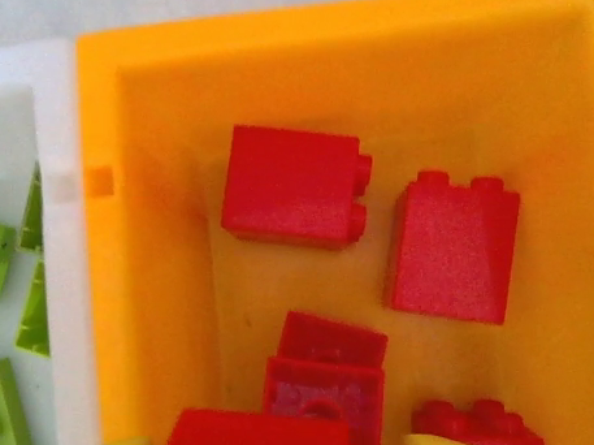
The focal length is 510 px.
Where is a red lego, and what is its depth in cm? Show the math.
Pixel: (450, 268)
Edge pixels: (443, 315), (461, 187)
Apparent size = sqrt((461 - 443)**2 + (315 - 187)**2) = 129 px
Actual size ~ 3.7 cm
Distance = focal length * actual size / apparent size = 510 * 3.7 / 129 = 14.6 cm
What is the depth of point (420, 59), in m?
0.118
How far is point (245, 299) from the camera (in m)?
0.184
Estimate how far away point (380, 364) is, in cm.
14.6
